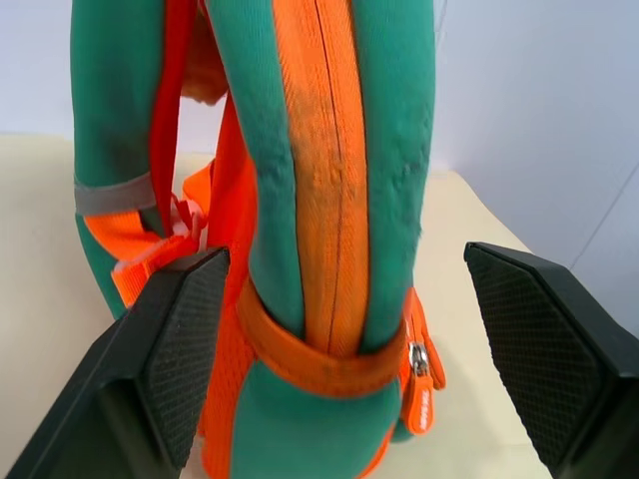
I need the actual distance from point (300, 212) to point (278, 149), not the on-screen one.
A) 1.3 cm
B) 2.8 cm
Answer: A) 1.3 cm
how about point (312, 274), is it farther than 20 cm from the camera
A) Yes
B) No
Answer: B) No
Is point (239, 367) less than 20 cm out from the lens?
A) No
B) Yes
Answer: B) Yes
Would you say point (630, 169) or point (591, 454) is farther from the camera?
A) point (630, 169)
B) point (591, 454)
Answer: A) point (630, 169)
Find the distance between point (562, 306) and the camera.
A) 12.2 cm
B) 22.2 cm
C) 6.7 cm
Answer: C) 6.7 cm
